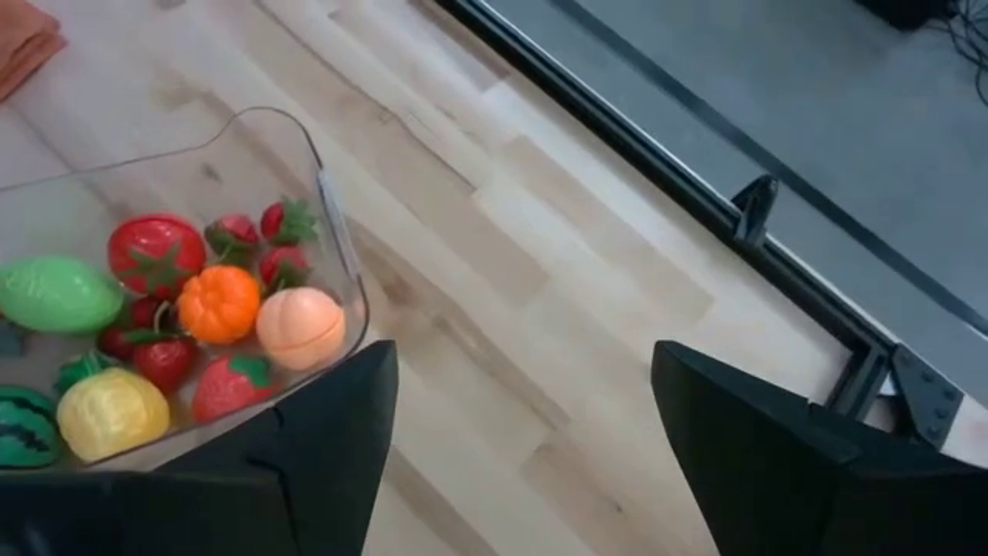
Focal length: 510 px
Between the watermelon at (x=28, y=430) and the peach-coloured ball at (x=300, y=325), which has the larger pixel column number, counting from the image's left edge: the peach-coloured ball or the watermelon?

the peach-coloured ball

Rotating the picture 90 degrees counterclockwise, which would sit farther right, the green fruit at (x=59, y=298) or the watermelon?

the watermelon

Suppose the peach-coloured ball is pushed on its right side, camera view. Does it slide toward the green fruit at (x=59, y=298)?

yes

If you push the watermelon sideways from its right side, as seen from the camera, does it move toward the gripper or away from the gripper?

away from the gripper

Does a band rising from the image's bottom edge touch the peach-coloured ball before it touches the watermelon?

no

